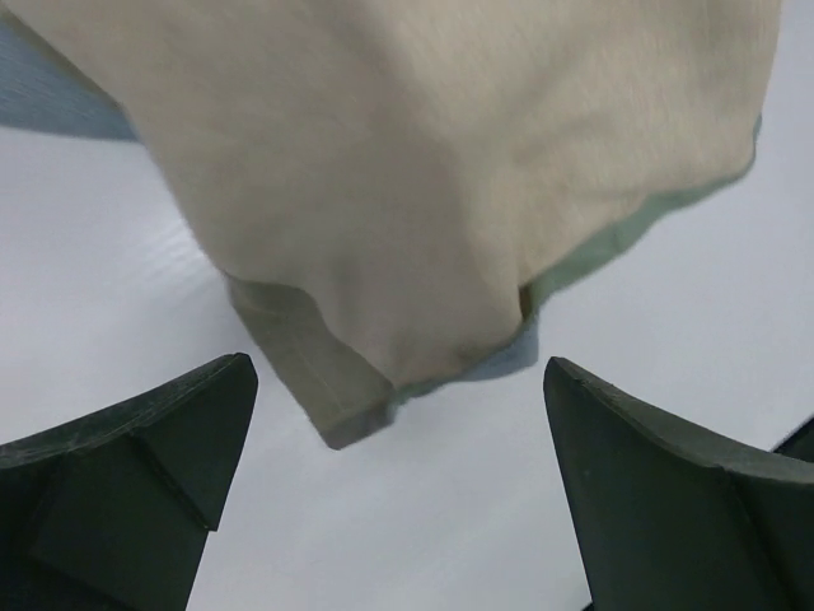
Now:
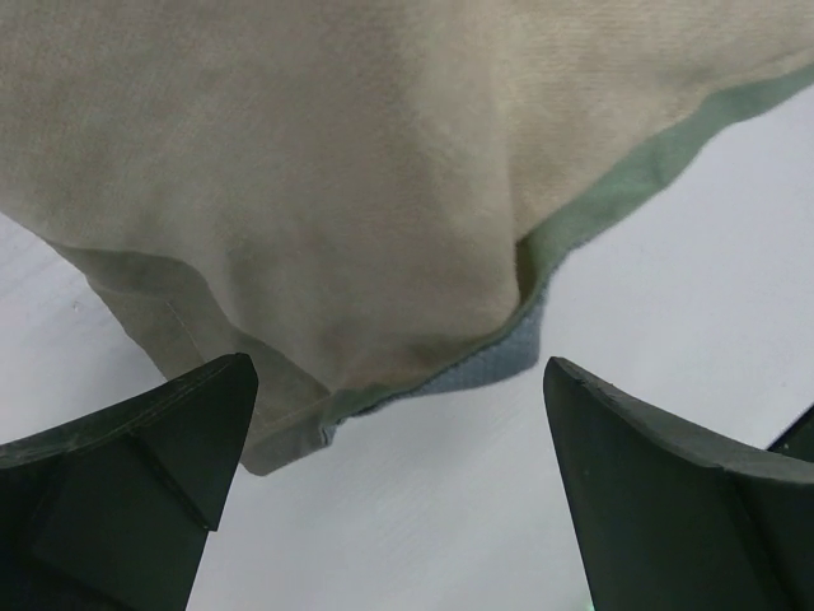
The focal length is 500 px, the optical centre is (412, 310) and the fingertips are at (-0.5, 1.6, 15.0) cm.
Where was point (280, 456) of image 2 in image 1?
[353, 433]
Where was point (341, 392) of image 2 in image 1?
[401, 385]
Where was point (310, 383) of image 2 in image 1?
[380, 378]
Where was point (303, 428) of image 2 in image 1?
[371, 412]
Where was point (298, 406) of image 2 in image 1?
[369, 395]
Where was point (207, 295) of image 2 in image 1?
[318, 316]
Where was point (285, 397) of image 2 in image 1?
[360, 389]
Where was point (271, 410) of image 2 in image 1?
[348, 398]
